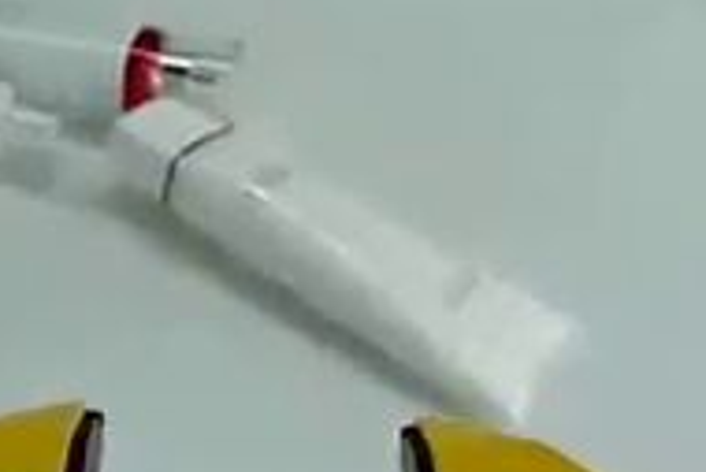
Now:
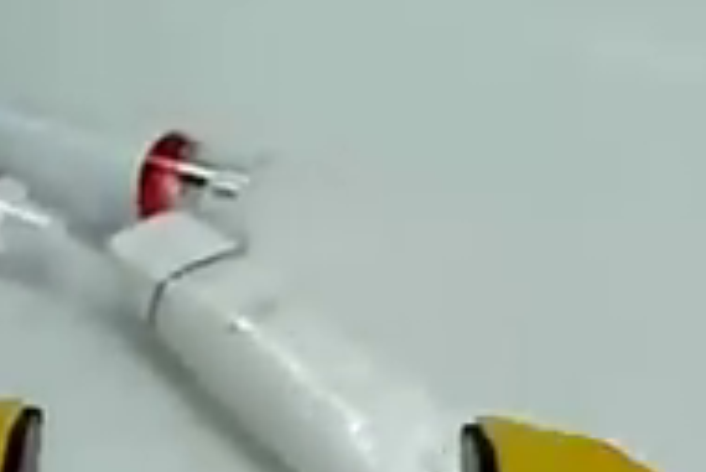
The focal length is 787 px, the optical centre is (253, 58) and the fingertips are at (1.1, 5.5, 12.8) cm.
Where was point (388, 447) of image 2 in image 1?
[415, 292]
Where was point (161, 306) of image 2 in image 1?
[174, 183]
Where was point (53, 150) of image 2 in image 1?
[33, 53]
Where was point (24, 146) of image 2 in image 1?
[1, 52]
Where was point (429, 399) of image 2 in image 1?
[434, 247]
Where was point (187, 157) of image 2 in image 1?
[165, 50]
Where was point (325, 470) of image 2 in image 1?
[358, 314]
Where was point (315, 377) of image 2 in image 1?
[337, 235]
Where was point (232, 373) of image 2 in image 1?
[255, 236]
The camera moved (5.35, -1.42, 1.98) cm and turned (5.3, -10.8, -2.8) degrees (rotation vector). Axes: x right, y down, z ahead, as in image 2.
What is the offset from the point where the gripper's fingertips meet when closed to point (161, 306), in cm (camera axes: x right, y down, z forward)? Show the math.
Same point in image 1: (174, 183)
Lens distortion: small
Without the rotation = (174, 183) rotated by (-5.3, 10.8, 2.8) degrees = (315, 258)
Shift in x = 315 − 161 = 154 px
Pixels from centre = 315 − 253 = 62 px
Depth = (focal length × move right − pixels from centre × move ahead) ÷ shift = (787 × 5.35 − 62 × 1.98) ÷ 154 = (4210.45 − 122.76) ÷ 154 = 4087.69 ÷ 154 = 26.5 cm
Right of the camera ≈ -3.2 cm
Down from the camera ≈ 8.7 cm
From the fingertips = (right, down, depth) − fingertips = (-3.2, 8.7, 26.5) − (1.1, 5.5, 12.8) = (-4.3, 3.2, 13.7) cm
If I closed now, would that point be between the fingertips? no
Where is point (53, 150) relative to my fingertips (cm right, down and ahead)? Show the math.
Same point in image 1: (33, 53)
Lens distortion: small
Without the rotation = (33, 53) rotated by (-5.3, 10.8, 2.8) degrees = (185, 118)
Shift in x = 185 − 53 = 132 px
Pixels from centre = 185 − 253 = -68 px
Depth = (focal length × move right − pixels from centre × move ahead) ÷ shift = (787 × 5.35 − (-68) × 1.98) ÷ 132 = (4210.45 − (-134.64)) ÷ 132 = 4345.09 ÷ 132 = 32.9 cm
Right of the camera ≈ -8.6 cm
Down from the camera ≈ 4.0 cm
From the fingertips = (right, down, depth) − fingertips = (-8.6, 4.0, 32.9) − (1.1, 5.5, 12.8) = (-9.7, -1.5, 20.1) cm
If I closed now, would that point be between the fingertips? no
